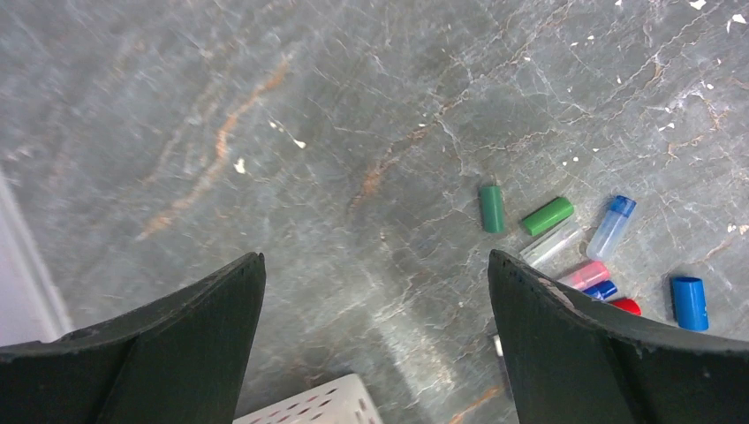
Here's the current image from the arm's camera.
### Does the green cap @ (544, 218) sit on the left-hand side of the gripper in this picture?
no

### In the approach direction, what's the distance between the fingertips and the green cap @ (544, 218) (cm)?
7.2

